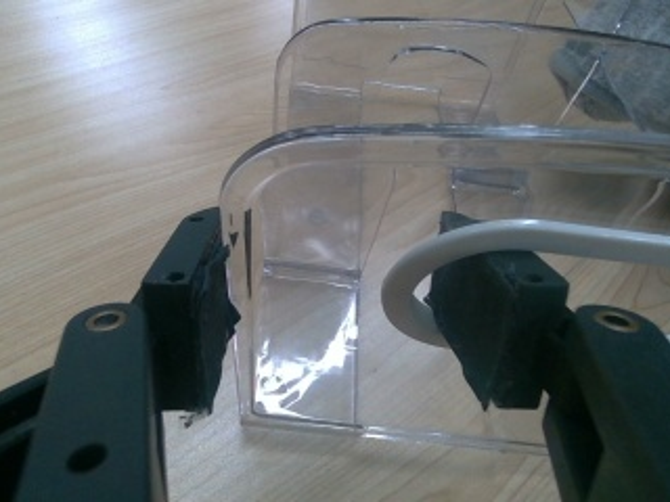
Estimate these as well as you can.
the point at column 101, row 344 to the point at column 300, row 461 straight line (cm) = 12.7
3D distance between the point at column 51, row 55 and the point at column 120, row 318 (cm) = 33.3
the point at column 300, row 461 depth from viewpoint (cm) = 17.3
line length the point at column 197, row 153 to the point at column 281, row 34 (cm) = 15.6
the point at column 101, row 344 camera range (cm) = 6.7
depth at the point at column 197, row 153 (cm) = 27.0
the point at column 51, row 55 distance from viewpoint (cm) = 31.5
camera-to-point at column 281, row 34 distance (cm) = 36.5
